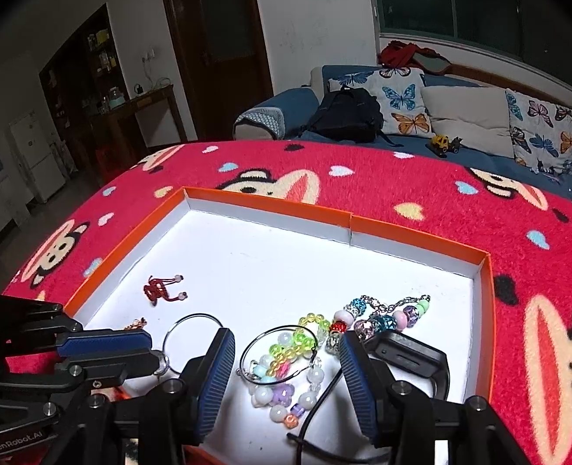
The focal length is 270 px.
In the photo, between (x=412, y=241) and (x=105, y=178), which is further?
(x=105, y=178)

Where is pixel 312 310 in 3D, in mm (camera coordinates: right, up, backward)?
(18, -52, -175)

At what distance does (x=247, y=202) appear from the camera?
25.0 cm

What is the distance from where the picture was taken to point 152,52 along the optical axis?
189.7cm

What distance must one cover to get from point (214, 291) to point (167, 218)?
11.2 cm

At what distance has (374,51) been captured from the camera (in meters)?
1.449

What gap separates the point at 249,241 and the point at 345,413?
0.162 metres

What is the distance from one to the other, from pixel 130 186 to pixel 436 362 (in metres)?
0.493

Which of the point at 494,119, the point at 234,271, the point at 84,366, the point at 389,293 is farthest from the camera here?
the point at 494,119

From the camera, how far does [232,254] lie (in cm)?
22.8

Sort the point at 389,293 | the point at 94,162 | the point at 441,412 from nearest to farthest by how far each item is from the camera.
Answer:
1. the point at 441,412
2. the point at 389,293
3. the point at 94,162

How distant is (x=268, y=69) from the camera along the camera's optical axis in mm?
1771

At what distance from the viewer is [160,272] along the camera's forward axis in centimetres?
22.2

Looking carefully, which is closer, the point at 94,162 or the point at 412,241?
the point at 412,241

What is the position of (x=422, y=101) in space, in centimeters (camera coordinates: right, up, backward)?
(79.1, 79.4, -130.0)

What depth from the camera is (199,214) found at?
28.3cm

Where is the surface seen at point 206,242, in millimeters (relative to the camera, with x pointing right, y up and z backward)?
(-75, -9, -245)

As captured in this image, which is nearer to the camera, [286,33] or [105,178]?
[286,33]

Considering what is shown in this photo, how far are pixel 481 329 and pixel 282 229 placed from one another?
0.603 feet

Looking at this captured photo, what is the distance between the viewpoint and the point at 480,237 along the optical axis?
209 mm

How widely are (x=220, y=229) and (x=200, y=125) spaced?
2.409m

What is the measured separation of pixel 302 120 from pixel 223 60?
1.199 meters

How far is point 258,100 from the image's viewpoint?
6.760 feet
